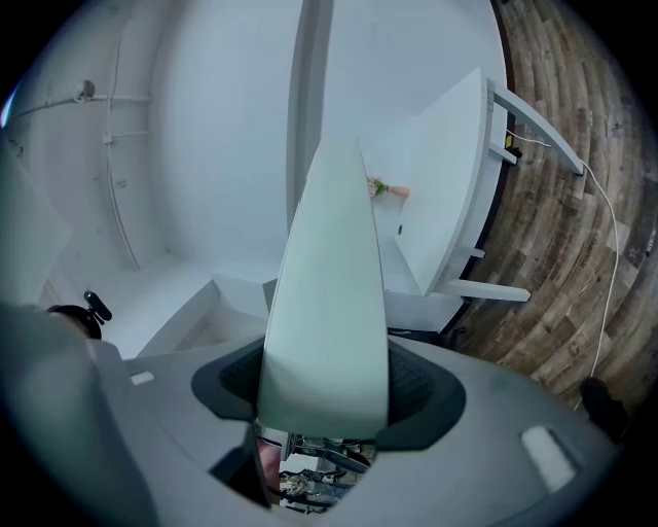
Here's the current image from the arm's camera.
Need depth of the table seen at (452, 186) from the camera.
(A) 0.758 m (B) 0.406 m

(B)

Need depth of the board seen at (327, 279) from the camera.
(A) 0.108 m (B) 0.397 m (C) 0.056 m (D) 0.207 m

(A)

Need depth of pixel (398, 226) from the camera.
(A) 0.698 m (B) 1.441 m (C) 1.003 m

(C)

